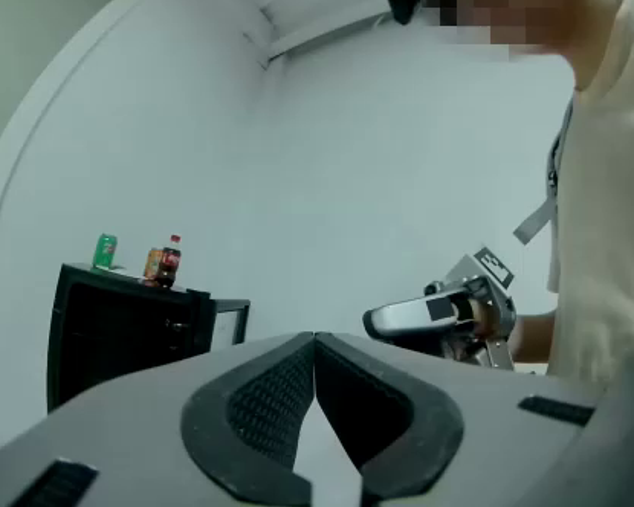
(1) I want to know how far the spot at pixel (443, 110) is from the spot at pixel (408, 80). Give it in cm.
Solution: 28.6 centimeters
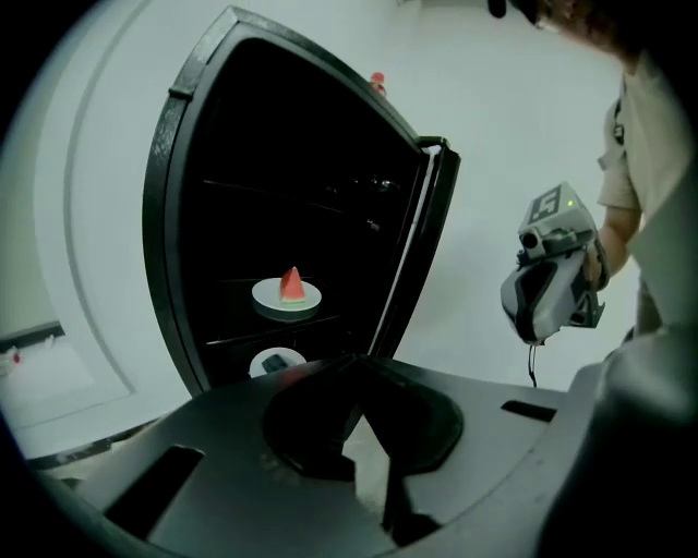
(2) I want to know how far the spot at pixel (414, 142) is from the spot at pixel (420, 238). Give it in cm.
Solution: 17.2 centimeters
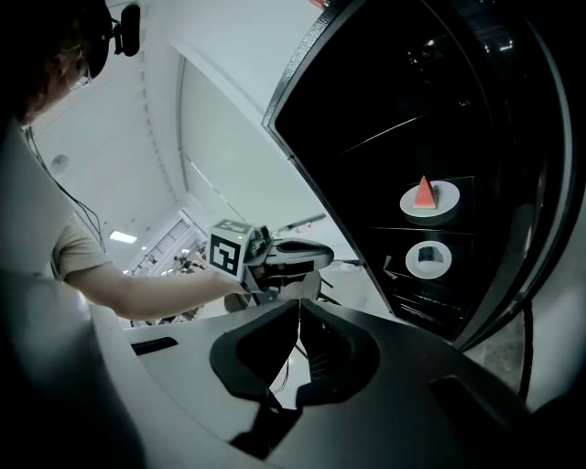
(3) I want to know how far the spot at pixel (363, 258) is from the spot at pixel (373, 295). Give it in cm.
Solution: 61.3 centimeters
